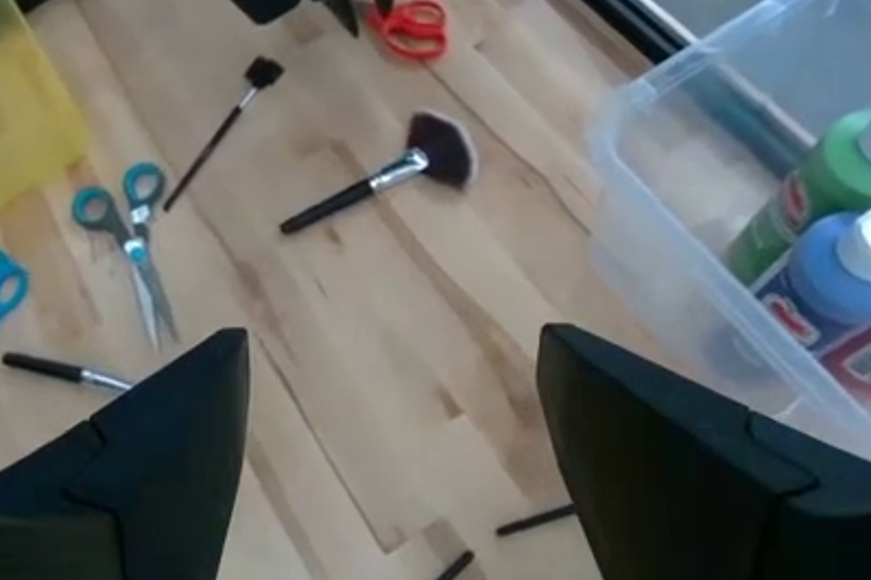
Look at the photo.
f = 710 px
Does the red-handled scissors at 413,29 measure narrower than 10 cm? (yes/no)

Yes

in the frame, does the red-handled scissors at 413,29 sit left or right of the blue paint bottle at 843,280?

Left

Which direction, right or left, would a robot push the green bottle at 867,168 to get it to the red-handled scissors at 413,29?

Left

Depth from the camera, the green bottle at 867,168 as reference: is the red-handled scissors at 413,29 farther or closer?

Farther

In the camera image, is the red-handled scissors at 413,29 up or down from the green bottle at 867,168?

Up

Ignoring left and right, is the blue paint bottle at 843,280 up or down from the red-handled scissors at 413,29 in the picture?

Down

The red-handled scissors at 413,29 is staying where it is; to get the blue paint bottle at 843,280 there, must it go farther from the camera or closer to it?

Farther

